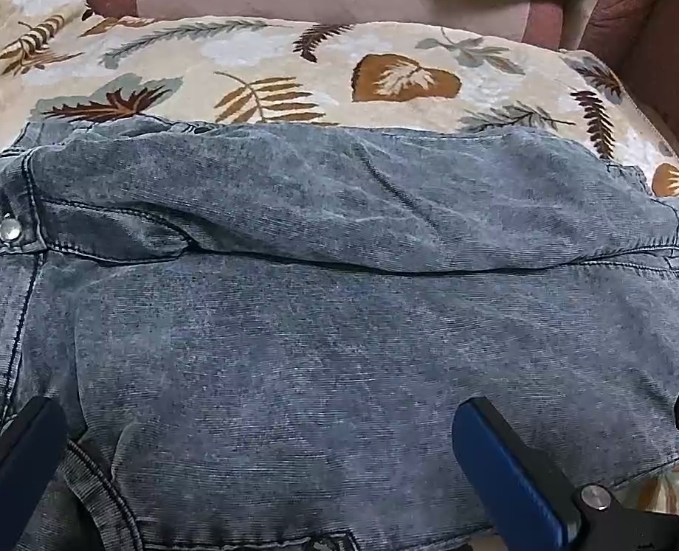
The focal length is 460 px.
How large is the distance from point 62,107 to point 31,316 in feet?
0.867

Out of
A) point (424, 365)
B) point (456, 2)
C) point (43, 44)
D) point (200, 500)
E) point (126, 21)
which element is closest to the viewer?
point (200, 500)

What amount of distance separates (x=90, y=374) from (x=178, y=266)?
8.6 centimetres

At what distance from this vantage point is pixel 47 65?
40.4cm

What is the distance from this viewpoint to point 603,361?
0.267 meters

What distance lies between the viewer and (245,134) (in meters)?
0.268

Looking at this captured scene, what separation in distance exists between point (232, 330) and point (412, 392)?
0.099 metres

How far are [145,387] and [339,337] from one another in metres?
0.104

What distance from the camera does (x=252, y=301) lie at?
24.1 cm

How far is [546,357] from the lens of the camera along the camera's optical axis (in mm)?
263

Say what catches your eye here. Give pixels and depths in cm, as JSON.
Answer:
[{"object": "leaf-print blanket", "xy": [230, 74], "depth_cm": 42.2}]

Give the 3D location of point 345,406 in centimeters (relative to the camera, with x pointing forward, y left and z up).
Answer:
(21.9, -0.4, -6.5)

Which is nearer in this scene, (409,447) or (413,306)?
(409,447)

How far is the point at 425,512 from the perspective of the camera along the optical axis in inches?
7.53

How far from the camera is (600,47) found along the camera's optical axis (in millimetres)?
675

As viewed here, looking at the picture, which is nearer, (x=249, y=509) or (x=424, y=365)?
(x=249, y=509)

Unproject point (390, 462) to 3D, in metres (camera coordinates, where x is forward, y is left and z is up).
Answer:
(0.205, -0.027, -0.089)

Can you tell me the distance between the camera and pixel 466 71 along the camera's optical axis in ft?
1.701
